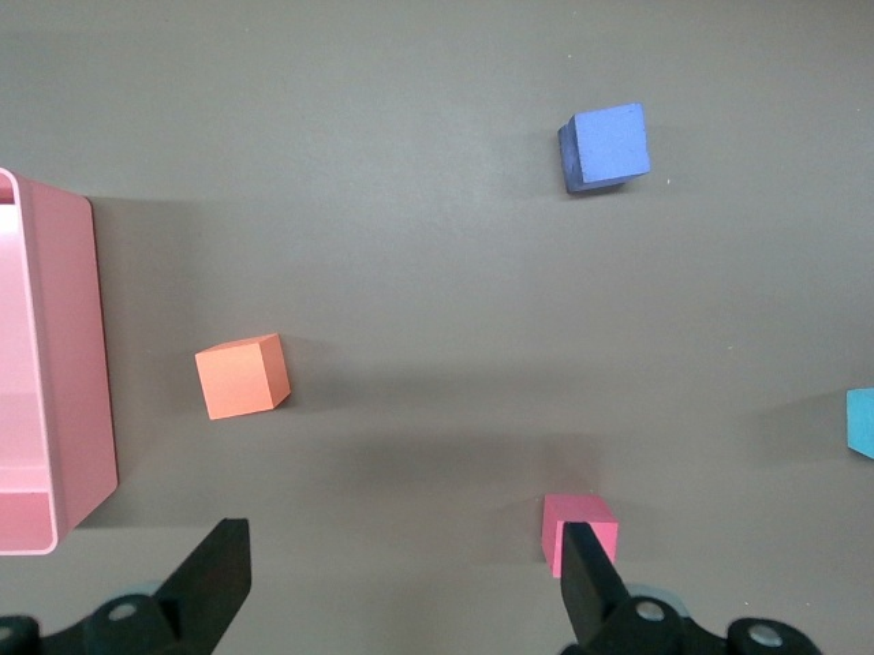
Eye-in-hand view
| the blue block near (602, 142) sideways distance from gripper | 14.7 centimetres right |
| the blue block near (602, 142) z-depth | 44.8 centimetres |
